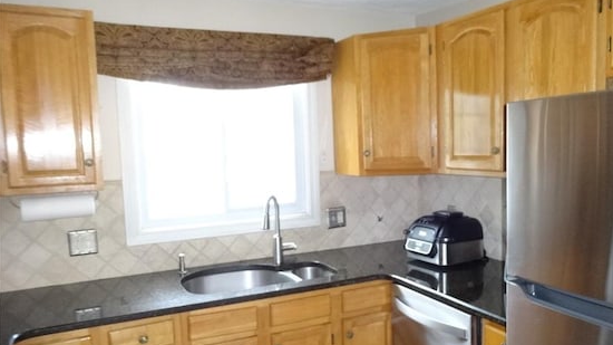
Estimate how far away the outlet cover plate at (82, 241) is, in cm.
240.8
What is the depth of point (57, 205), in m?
2.127
